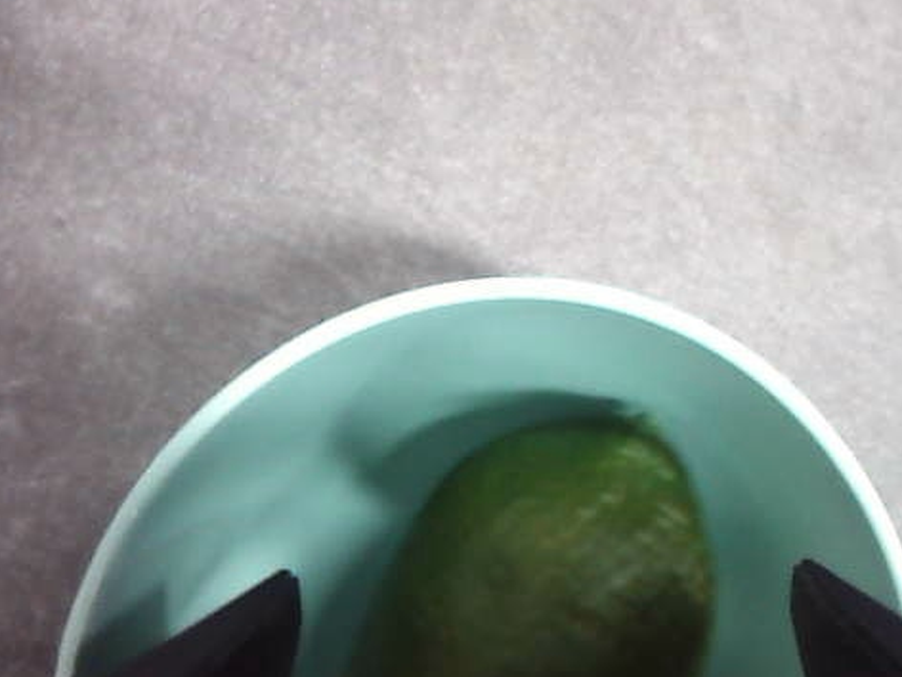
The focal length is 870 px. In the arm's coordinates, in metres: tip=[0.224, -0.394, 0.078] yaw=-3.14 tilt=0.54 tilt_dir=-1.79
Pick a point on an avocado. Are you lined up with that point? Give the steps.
Avocado: pixel (536, 632)
Where the gripper would land: (554, 589)
Error right in the picture: about -0.002 m
Error up in the picture: about -0.006 m
Picture right, in the arm's axes = (cos(yaw), sin(yaw)) = (cos(-3.14), sin(-3.14)) = (-1.000, -0.002)
Picture up, in the arm's axes = (-sin(yaw), cos(yaw)) = (0.002, -1.000)
Move = error right * picture right + error up * picture up = -0.002 * (-1.000, -0.002) + (-0.006) * (0.002, -1.000) = (0.002, 0.006) m
New position = tip + move = (0.224, -0.394) + (0.002, 0.006) = (0.226, -0.388) m
Length of the move = sqrt(0.002^2 + 0.006^2) = 0.006 m
Lined up (within 0.02 m)? 0.006 < 0.02, so yes
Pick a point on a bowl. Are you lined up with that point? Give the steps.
Bowl: pixel (304, 436)
Where the gripper would land: (554, 589)
Error right in the picture: about -0.039 m
Error up in the picture: about 0.023 m
Picture right, in the arm's axes = (cos(yaw), sin(yaw)) = (cos(-3.14), sin(-3.14)) = (-1.000, -0.002)
Picture up, in the arm's axes = (-sin(yaw), cos(yaw)) = (0.002, -1.000)
Move = error right * picture right + error up * picture up = -0.039 * (-1.000, -0.002) + 0.023 * (0.002, -1.000) = (0.039, -0.023) m
New position = tip + move = (0.224, -0.394) + (0.039, -0.023) = (0.263, -0.417) m
Length of the move = sqrt(0.039^2 + (-0.023)^2) = 0.045 m
Lined up (within 0.02 m)? 0.045 >= 0.02, so no
